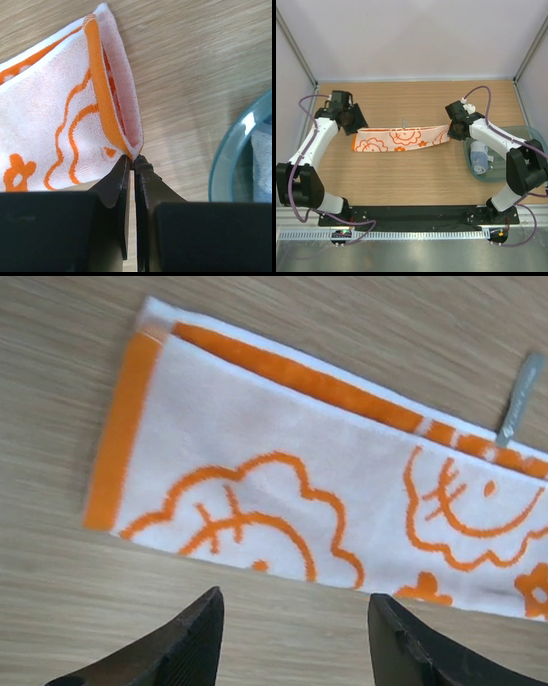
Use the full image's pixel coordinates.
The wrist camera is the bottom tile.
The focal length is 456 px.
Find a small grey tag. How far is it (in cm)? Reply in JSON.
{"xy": [520, 387], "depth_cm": 31.1}
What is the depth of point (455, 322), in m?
0.278
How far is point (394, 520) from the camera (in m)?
0.316
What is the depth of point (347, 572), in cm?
32.0
